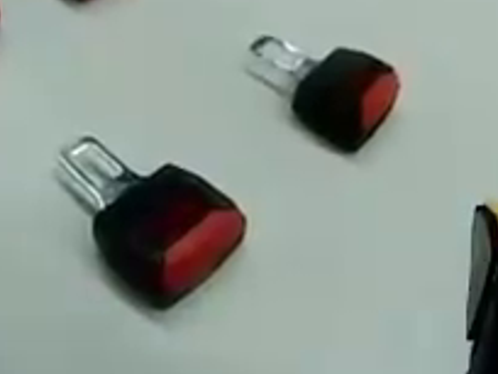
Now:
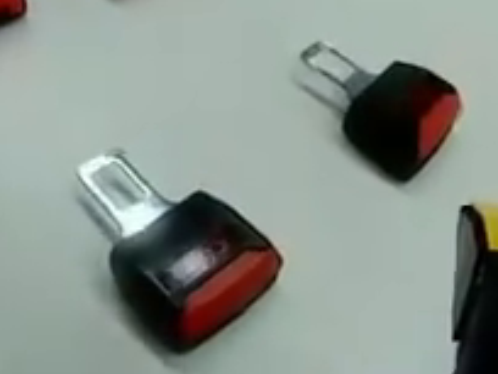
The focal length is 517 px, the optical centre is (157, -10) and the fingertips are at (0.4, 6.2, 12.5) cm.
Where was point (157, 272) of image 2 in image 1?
[136, 236]
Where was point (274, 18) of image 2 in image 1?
[225, 16]
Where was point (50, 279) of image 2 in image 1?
[37, 251]
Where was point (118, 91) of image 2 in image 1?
[87, 86]
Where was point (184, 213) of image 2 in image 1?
[155, 184]
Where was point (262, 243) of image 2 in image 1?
[227, 204]
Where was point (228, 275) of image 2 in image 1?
[200, 233]
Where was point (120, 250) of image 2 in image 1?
[101, 220]
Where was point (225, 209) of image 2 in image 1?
[193, 177]
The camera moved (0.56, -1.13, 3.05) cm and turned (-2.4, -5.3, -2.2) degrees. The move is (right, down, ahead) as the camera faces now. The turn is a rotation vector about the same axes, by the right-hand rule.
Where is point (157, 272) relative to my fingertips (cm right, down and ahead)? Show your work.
In image 1: (136, 236)
Lens distortion: too large to triangulate
Estimated depth ≈ 16.0 cm
Right of the camera ≈ 0.0 cm
Down from the camera ≈ 9.8 cm
From the fingertips = (right, down, depth) - fingertips = (0.0, 9.8, 16.0) - (0.4, 6.2, 12.5) = (-0.4, 3.6, 3.5) cm
If I closed now, would that point be between the fingertips? no
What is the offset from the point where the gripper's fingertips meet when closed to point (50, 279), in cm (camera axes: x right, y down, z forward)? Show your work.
In image 1: (37, 251)
Lens distortion: too large to triangulate
Estimated depth ≈ 18.2 cm
Right of the camera ≈ -4.3 cm
Down from the camera ≈ 11.7 cm
From the fingertips = (right, down, depth) - fingertips = (-4.3, 11.7, 18.2) - (0.4, 6.2, 12.5) = (-4.7, 5.5, 5.7) cm
If I closed now, would that point be between the fingertips? no
